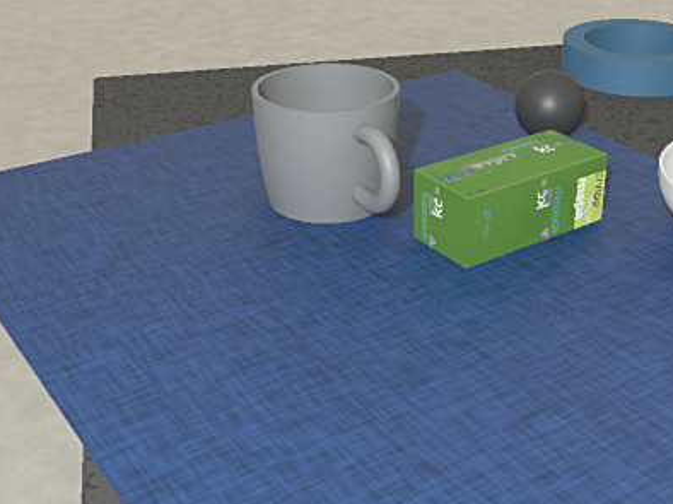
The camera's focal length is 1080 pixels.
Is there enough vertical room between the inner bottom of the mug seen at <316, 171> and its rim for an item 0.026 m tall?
yes

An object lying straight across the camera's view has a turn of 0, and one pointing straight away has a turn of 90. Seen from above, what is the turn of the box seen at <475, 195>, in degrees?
33 deg

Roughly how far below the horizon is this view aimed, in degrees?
28 deg

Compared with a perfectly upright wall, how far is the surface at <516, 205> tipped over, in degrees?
0 deg

